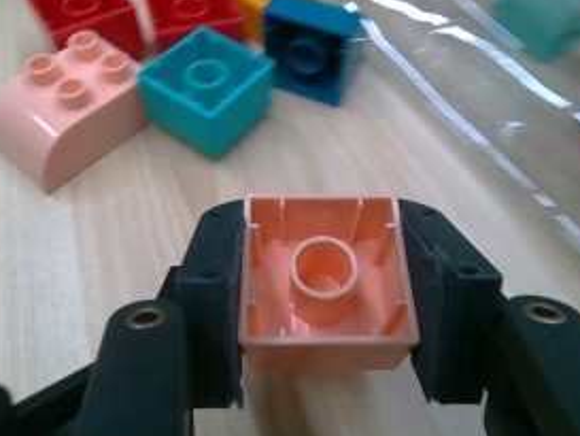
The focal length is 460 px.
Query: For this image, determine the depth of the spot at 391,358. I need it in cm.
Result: 8.4 cm.
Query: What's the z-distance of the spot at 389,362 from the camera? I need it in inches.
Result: 3.4 in.
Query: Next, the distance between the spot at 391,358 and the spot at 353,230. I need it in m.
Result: 0.029 m.
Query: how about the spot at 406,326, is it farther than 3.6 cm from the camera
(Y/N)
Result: Y.
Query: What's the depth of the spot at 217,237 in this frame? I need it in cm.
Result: 8.4 cm.
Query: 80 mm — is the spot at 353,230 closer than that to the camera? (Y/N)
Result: N.
